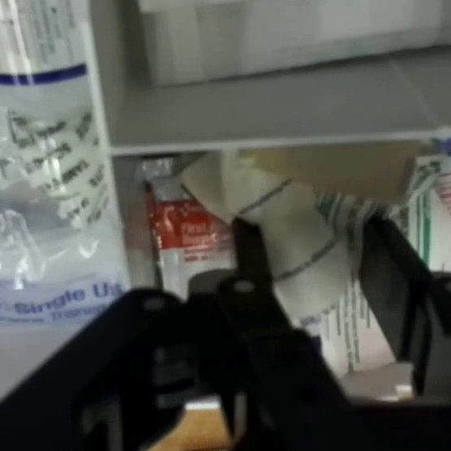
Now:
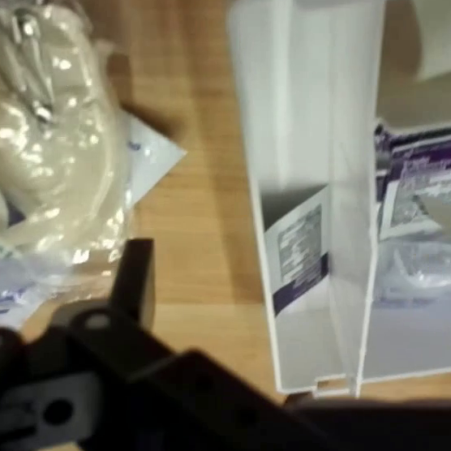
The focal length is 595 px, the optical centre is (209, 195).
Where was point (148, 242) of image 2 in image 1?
moved
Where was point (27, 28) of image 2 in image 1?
out of view
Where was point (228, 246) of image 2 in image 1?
out of view
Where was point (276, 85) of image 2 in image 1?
out of view
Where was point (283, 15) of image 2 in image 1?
out of view
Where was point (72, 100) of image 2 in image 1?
out of view
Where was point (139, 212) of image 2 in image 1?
out of view
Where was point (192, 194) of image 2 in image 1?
out of view
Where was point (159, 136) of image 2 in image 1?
out of view
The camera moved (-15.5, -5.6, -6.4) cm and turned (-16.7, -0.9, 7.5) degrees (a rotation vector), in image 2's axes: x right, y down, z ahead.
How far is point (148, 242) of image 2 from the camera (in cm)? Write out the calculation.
Match in image 1: it moved, so can't triangulate
Estimated depth ≈ 15.0 cm
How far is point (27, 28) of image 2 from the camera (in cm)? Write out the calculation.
Match in image 1: out of view, so can't triangulate
Estimated depth ≈ 15.0 cm
